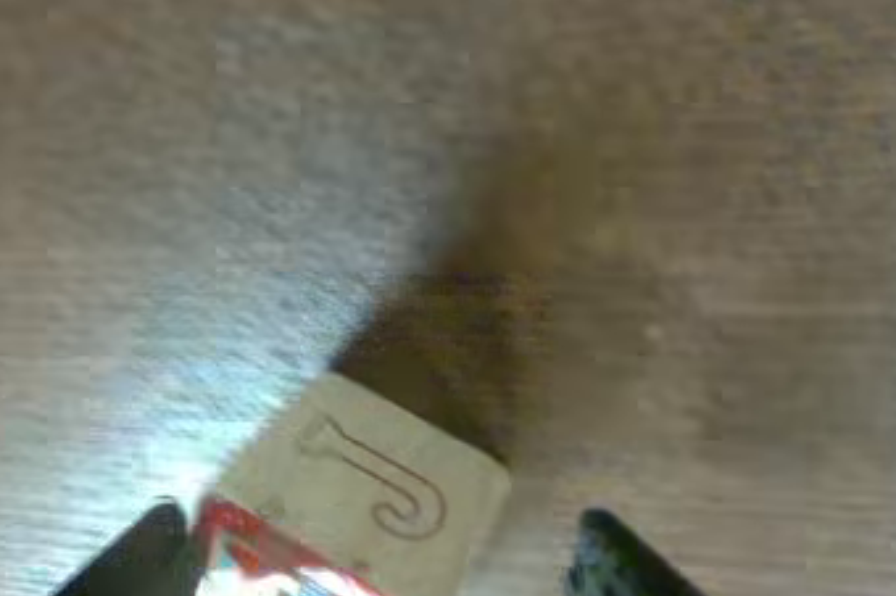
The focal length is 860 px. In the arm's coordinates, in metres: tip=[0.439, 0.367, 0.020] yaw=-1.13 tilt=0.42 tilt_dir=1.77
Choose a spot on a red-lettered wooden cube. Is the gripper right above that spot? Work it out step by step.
Red-lettered wooden cube: at (391, 478)
Spot straight below the gripper: (375, 551)
Gap right in the image ~ -0.003 m
Gap up in the image ~ 0.003 m
Image right, in the arm's axes = (cos(yaw), sin(yaw)) = (cos(-1.13), sin(-1.13)) = (0.427, -0.904)
Image up, in the arm's axes = (-sin(yaw), cos(yaw)) = (0.904, 0.427)
Move = gap right * image right + gap up * image up = -0.003 * (0.427, -0.904) + 0.003 * (0.904, 0.427) = (0.001, 0.004) m
Target = tip + move = (0.439, 0.367) + (0.001, 0.004) = (0.440, 0.371) m
Distance to move = sqrt(0.001**2 + 0.004**2) = 0.004 m
Lined up (within 0.02 m)? 0.004 < 0.02, so yes
